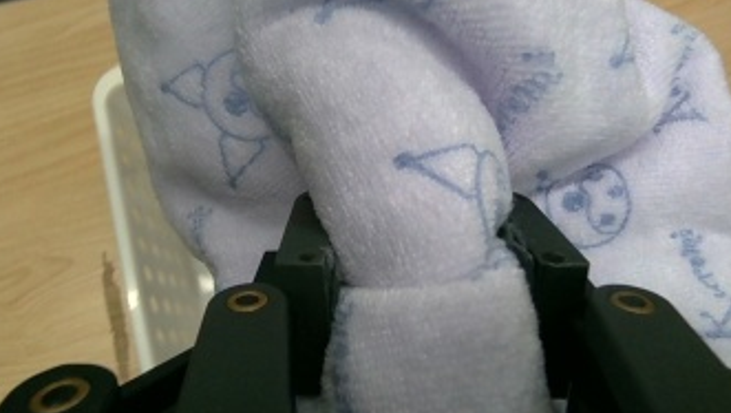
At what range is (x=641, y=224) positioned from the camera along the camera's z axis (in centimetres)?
10.2

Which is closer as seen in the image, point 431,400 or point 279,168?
point 431,400

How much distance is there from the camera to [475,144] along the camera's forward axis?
0.083m

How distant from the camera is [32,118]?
0.315m

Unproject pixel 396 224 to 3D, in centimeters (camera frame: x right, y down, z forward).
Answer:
(0.5, 0.3, 7.9)

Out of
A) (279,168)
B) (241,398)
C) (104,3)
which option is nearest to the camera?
(241,398)

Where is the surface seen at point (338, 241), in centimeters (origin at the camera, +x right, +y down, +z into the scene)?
(-0.5, 0.6, 8.4)

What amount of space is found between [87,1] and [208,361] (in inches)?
14.60

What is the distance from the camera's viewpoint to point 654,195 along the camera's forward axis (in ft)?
0.334

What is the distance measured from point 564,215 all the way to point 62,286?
0.295 meters

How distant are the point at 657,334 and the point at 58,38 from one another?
39.1cm

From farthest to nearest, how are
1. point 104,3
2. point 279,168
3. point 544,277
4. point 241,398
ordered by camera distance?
1. point 104,3
2. point 279,168
3. point 544,277
4. point 241,398

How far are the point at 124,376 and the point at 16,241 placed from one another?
109mm

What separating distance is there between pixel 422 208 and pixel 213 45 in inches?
2.42

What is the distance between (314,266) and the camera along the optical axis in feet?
0.253

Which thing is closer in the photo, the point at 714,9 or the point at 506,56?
the point at 506,56

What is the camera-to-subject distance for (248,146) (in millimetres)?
106

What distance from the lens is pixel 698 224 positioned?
10.3cm

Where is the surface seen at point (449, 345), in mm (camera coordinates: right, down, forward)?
(13, 22, 75)

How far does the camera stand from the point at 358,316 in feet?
0.258

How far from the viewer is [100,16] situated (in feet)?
1.109

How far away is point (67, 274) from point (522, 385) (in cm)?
29.8

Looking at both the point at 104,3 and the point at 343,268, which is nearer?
the point at 343,268
